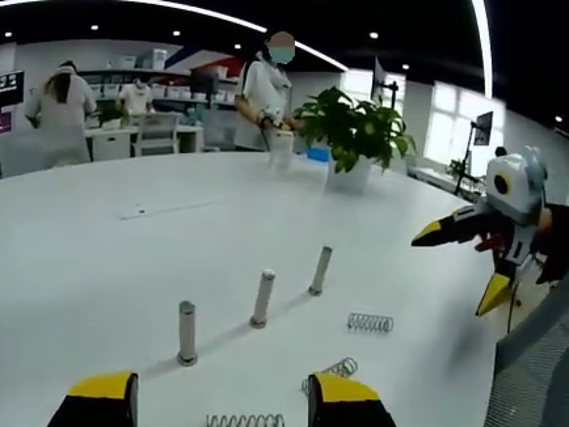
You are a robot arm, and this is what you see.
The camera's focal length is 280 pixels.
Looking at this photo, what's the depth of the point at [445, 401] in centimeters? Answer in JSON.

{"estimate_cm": 18.3}

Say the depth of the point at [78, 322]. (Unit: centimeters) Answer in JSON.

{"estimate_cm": 18.7}

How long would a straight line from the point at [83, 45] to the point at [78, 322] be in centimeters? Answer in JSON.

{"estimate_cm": 560.6}

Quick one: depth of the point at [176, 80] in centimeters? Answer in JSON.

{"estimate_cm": 488.9}

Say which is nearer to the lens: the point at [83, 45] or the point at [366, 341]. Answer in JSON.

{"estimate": "point at [366, 341]"}

